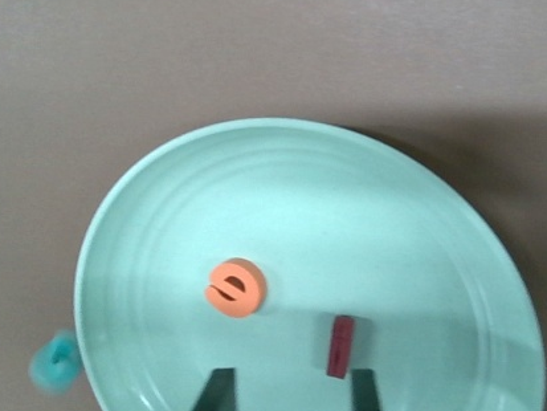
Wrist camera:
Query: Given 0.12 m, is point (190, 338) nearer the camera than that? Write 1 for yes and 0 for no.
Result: 0
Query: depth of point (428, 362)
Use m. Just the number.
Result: 0.206
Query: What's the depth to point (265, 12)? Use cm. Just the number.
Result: 20.0
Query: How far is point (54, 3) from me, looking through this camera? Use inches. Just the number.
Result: 9.1
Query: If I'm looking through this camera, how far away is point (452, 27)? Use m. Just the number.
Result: 0.178
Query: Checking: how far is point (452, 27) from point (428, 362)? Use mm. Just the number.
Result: 132
